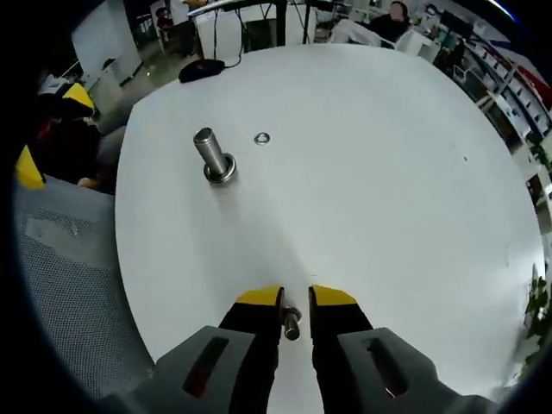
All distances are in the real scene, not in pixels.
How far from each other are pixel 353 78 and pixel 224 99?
0.836 ft

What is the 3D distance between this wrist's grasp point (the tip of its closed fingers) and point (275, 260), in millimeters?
44

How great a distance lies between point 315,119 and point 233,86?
17.4 centimetres

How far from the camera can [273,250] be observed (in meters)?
0.17

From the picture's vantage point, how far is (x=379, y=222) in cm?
17.8

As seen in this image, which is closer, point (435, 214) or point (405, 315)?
point (405, 315)

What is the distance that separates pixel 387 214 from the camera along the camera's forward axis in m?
0.18

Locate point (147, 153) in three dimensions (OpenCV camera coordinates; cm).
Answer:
(-22.3, -8.3, 21.7)

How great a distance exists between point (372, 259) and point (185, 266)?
191 mm

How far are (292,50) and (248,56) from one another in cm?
11.5

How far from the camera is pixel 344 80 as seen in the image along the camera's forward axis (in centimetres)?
28.4

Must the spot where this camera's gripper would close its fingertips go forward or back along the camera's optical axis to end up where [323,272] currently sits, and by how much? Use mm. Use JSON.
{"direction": "forward", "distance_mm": 32}

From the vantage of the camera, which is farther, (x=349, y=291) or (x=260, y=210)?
(x=260, y=210)

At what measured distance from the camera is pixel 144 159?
214mm

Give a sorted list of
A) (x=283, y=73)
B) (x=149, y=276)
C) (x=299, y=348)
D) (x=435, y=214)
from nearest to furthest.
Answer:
(x=299, y=348)
(x=149, y=276)
(x=435, y=214)
(x=283, y=73)

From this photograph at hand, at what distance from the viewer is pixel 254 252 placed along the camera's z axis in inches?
6.58

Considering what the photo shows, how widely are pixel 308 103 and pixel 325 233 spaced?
0.20 meters

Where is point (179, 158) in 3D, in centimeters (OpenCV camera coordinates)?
(-14.8, -6.5, 21.0)

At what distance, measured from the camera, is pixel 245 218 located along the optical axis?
17.9 centimetres

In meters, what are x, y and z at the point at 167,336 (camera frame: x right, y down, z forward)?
(-0.132, 0.143, 0.127)

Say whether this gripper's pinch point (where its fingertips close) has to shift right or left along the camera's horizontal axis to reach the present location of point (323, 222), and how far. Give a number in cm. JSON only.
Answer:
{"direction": "right", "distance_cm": 2.4}

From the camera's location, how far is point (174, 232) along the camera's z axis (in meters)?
0.17

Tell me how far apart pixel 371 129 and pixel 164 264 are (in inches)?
12.52

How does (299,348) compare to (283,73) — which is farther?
(283,73)

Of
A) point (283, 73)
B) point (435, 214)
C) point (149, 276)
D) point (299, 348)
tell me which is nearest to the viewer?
point (299, 348)

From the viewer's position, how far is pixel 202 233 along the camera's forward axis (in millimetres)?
173

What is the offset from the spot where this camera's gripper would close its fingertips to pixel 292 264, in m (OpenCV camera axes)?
(-0.007, -0.002, 0.036)
